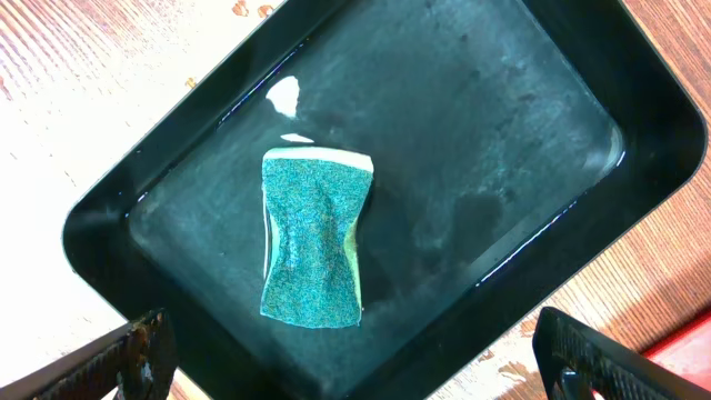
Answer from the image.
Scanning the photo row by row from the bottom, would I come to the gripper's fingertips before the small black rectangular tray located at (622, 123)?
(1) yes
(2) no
(1)
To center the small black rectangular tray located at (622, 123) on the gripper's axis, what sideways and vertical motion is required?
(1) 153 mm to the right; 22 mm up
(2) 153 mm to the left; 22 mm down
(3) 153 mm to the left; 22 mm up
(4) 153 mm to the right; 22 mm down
(1)
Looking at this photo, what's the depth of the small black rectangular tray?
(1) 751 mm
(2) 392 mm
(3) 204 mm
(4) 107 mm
(3)
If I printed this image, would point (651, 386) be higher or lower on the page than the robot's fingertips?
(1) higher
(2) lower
(2)
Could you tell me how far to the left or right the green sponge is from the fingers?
19 mm to the left
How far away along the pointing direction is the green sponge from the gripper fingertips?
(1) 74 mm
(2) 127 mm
(1)
